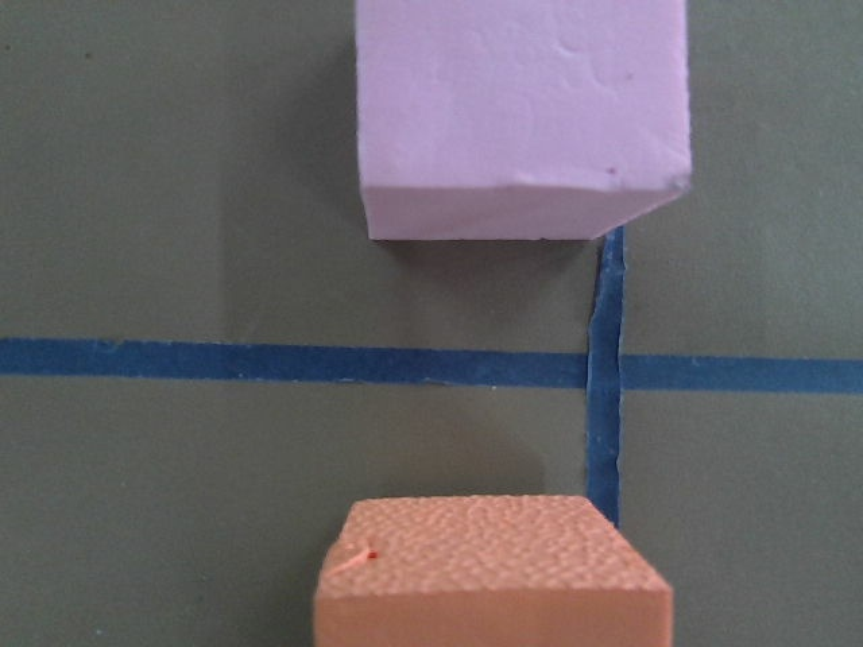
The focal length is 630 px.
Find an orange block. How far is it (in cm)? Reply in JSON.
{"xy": [492, 570], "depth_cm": 11.1}
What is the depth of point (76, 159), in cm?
16.8
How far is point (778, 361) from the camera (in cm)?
18.1
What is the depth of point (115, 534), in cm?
16.6
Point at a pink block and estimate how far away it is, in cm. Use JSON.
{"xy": [521, 115], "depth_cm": 11.6}
